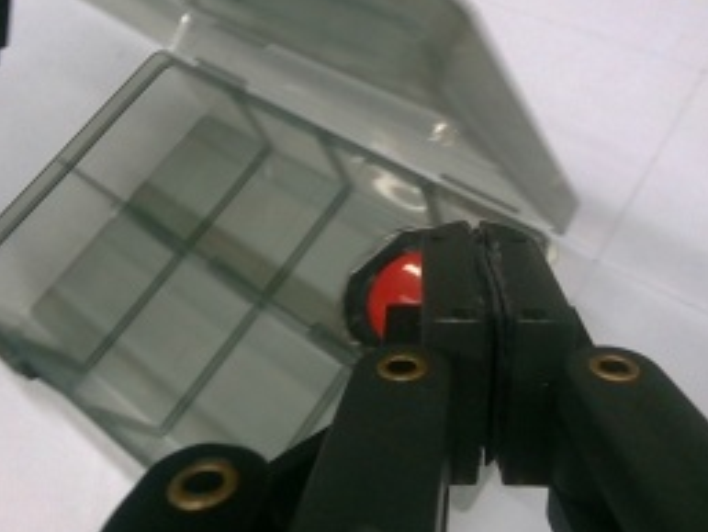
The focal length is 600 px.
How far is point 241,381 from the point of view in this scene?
240 millimetres

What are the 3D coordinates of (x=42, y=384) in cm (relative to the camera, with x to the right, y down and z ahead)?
(-12.9, 4.9, 26.7)

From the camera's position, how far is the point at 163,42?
33.8cm

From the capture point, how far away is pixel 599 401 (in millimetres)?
65

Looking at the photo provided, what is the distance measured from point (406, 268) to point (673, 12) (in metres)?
0.175

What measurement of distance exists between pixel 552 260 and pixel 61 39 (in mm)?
307

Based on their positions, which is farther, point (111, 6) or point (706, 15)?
point (111, 6)

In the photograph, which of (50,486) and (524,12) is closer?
(50,486)

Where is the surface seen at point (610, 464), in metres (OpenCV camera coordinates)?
(0.026, 0.020, 0.058)

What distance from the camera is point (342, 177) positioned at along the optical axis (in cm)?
25.7

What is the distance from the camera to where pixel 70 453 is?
0.250 metres

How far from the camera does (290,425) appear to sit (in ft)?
0.743

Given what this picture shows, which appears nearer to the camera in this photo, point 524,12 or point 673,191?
point 673,191

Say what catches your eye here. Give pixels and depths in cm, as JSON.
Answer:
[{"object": "box", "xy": [161, 301], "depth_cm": 26.6}, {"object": "disc", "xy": [395, 285], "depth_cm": 22.4}]

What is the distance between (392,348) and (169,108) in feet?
0.790

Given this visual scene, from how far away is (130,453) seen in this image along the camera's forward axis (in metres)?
0.238

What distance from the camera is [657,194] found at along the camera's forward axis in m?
0.223

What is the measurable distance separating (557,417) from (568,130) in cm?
19.8
